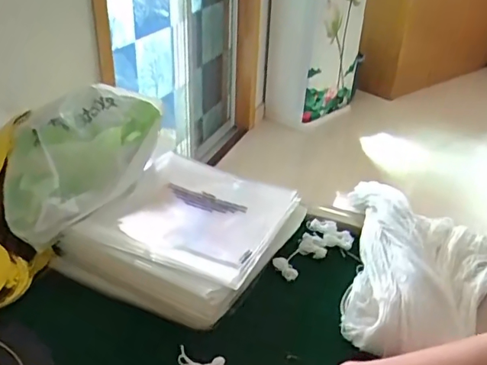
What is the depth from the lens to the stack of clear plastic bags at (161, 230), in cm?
59.2
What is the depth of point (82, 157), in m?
0.568
